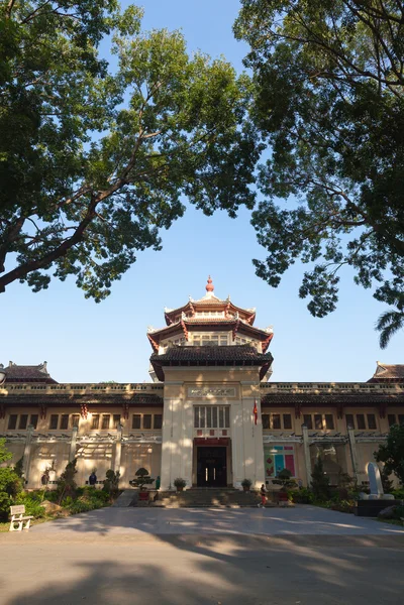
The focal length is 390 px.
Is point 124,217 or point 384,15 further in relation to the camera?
point 124,217

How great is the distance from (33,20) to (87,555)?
45.7ft

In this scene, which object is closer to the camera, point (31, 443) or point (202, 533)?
point (202, 533)

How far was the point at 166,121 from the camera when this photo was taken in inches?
523

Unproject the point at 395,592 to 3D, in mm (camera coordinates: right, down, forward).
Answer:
(2638, 3960, 5355)

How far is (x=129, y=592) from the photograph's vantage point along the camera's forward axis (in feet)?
17.5

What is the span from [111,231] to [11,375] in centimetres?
2541

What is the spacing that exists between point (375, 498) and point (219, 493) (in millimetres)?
9050

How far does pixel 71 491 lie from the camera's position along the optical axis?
20.5 m

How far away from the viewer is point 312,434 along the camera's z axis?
2605cm

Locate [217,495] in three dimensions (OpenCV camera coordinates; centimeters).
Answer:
(86, 1058, 2148)

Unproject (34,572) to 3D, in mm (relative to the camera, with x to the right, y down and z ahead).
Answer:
(-2724, 4403, 6398)

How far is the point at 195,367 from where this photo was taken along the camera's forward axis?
25297 millimetres

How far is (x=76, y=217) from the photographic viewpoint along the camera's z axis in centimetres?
1557

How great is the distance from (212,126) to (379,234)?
20.9 feet

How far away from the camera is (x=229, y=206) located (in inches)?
535

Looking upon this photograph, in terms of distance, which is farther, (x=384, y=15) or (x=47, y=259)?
(x=47, y=259)

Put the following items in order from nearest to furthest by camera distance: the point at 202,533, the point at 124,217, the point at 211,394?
the point at 202,533, the point at 124,217, the point at 211,394

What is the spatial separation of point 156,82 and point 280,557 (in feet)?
45.0

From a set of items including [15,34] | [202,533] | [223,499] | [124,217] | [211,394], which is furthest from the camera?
[211,394]

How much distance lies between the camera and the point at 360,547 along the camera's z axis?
9055 mm

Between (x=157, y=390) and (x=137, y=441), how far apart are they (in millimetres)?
3968

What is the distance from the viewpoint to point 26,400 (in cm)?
2739
